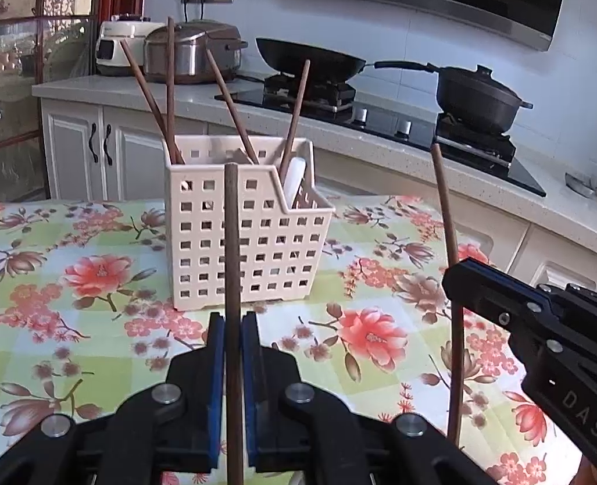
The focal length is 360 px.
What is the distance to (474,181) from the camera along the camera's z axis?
614 millimetres

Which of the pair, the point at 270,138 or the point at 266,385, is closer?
the point at 266,385

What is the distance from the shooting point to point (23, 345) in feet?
0.785

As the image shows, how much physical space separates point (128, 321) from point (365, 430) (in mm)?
284

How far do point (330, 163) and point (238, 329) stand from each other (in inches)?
25.21

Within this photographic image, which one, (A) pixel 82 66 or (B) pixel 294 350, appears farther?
(A) pixel 82 66

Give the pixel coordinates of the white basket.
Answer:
(247, 226)

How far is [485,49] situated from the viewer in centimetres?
95.6

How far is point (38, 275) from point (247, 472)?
30.2 centimetres

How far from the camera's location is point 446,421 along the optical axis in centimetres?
27.0

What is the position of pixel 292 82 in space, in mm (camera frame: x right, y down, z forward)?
(-5, -431, 910)

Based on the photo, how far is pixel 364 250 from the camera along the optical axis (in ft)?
1.626

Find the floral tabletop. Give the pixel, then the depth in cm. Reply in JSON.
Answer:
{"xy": [14, 319], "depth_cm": 25.9}

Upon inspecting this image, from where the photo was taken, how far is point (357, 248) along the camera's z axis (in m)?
0.495

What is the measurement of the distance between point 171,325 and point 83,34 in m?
1.604

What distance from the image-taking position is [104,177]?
1002 millimetres

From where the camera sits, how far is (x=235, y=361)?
118mm

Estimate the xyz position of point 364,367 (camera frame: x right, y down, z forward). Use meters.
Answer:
(0.063, 0.113, 0.314)

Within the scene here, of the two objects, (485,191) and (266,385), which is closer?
(266,385)
